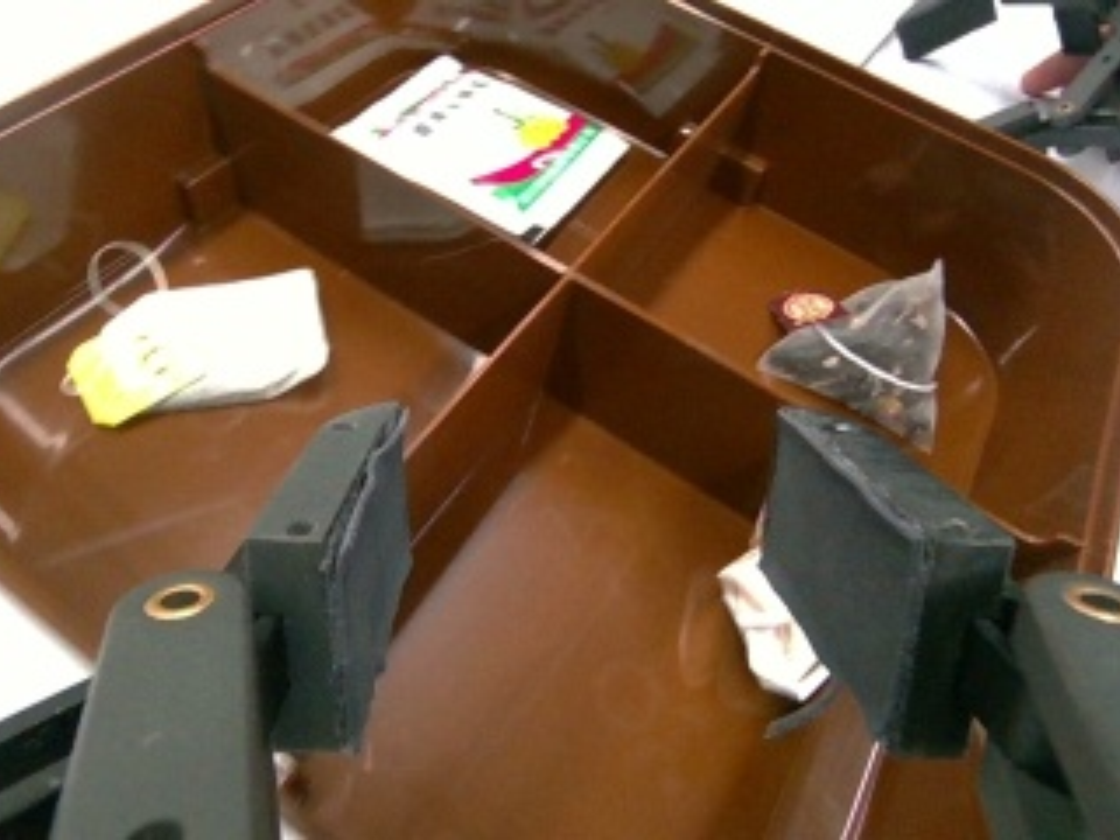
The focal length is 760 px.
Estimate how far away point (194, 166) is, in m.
0.226
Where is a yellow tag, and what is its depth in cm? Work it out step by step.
Pixel: (127, 376)
Endpoints: (79, 395), (167, 351)
Size in the image = √((167 - 79)² + (395 - 351)²) = 98 px
Physical size ≈ 2.4 cm
Depth = focal length · physical size / size in the image = 760 · 2.4 / 98 = 18.6 cm
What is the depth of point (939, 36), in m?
0.356
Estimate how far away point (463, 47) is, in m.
0.290
